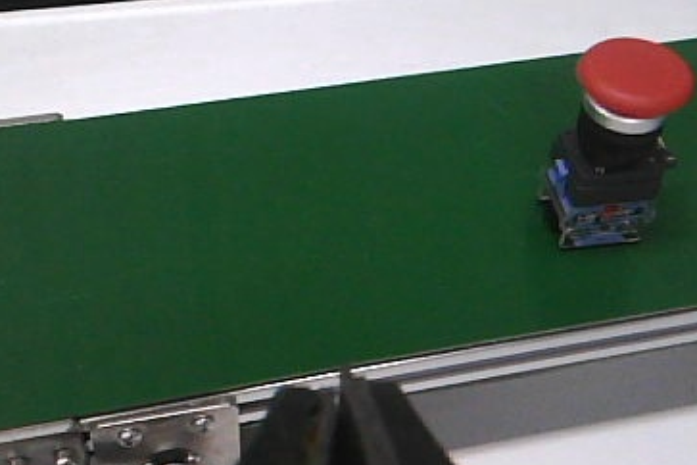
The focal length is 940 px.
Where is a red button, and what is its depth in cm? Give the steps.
Position in the image: (640, 79)
Edges: (578, 78), (694, 78)
Size in the image = 694 - 578 = 116 px
True size ≈ 3.7 cm
Distance = focal length × true size / size in the image = 940 × 3.7 / 116 = 30.0 cm
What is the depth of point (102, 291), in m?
0.345
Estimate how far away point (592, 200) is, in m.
0.340
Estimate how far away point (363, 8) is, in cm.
58.0
